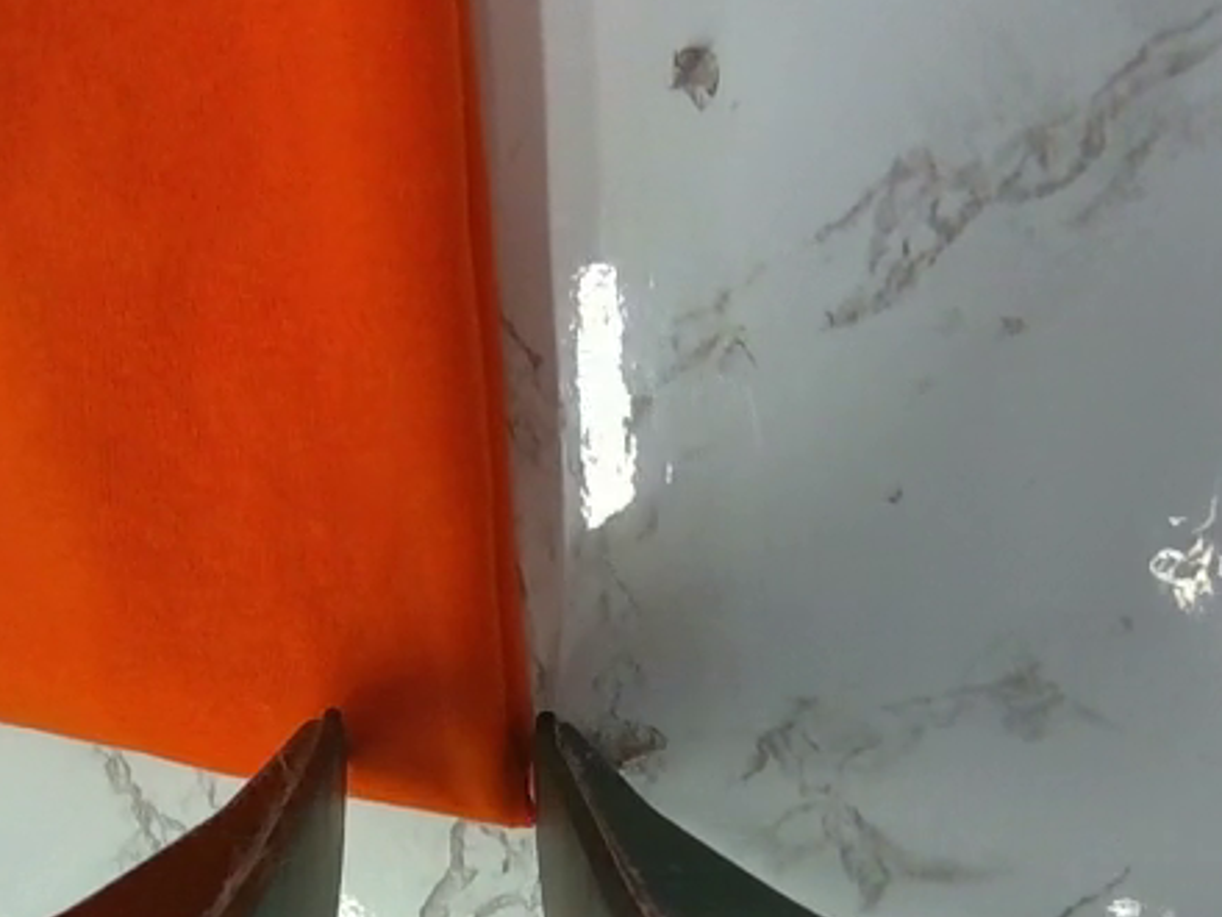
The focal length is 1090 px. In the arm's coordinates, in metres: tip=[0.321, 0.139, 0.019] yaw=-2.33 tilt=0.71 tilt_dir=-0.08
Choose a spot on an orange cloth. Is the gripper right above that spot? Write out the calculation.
Orange cloth: at (34, 373)
Going straight down, the gripper lands at: (442, 746)
Error right in the image ≈ -0.064 m
Error up in the image ≈ 0.047 m
Image right, in the arm's axes = (cos(yaw), sin(yaw)) = (cos(-2.33), sin(-2.33)) = (-0.688, -0.725)
Image up, in the arm's axes = (-sin(yaw), cos(yaw)) = (0.725, -0.688)
Move = error right × image right + error up × image up = -0.064 × (-0.688, -0.725) + 0.047 × (0.725, -0.688) = (0.078, 0.014) m
Target = tip + move = (0.321, 0.139) + (0.078, 0.014) = (0.399, 0.153) m
Length of the move = √(0.078² + 0.014²) = 0.079 m
Lined up (within 0.02 m)? 0.079 ≥ 0.02, so no
